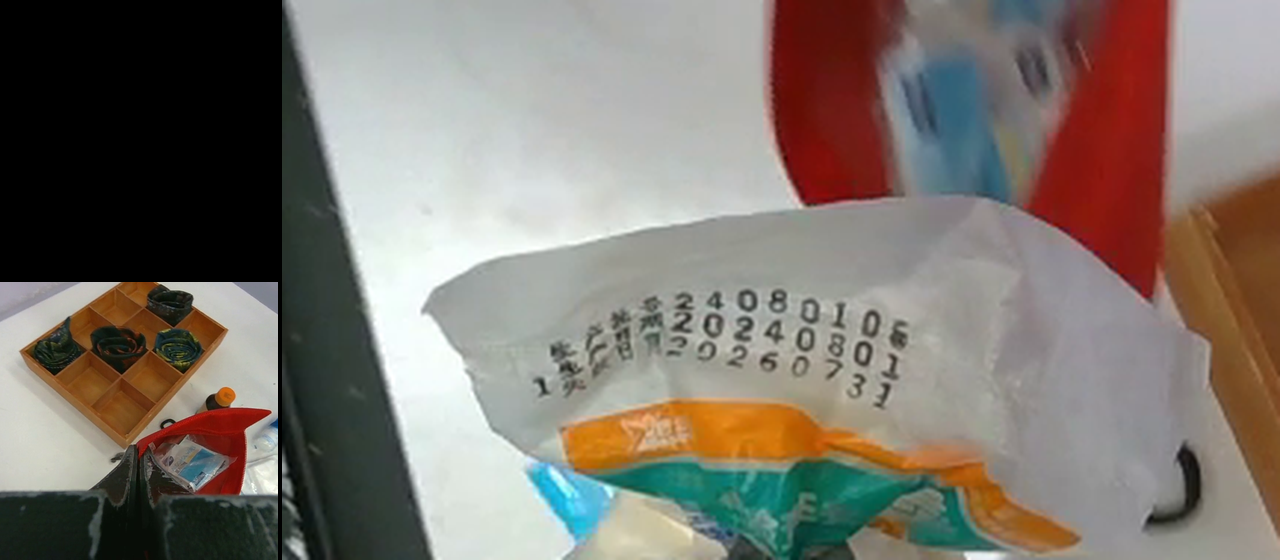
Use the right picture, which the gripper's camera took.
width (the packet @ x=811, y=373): 3.6 centimeters
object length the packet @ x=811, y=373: 8.4 centimeters
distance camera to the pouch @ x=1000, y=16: 26.2 centimeters
